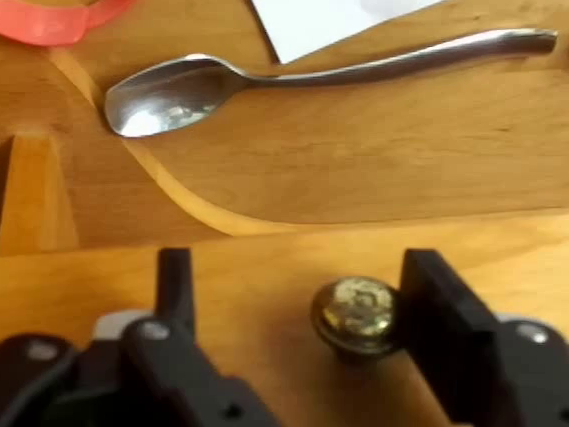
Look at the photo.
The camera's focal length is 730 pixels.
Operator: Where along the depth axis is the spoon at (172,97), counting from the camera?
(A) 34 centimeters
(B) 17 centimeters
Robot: A
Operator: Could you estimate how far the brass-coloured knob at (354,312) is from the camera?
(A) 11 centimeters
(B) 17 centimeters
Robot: B
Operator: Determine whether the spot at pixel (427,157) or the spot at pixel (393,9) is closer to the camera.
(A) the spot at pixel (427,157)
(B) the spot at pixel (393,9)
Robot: B
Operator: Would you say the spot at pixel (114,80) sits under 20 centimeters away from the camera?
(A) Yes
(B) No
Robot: B
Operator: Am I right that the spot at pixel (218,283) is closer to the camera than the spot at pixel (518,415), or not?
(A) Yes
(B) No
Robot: B
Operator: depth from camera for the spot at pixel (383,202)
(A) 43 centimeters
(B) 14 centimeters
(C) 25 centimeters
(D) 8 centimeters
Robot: A
